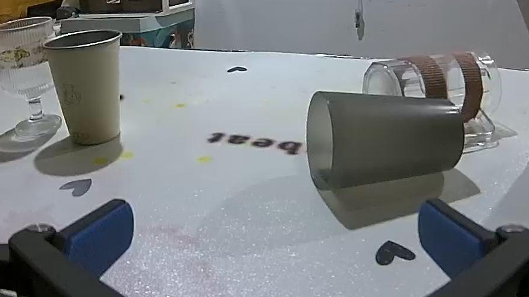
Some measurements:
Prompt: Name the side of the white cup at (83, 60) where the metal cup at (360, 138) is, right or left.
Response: Right

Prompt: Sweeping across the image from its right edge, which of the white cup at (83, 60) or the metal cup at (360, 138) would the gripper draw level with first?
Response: The metal cup

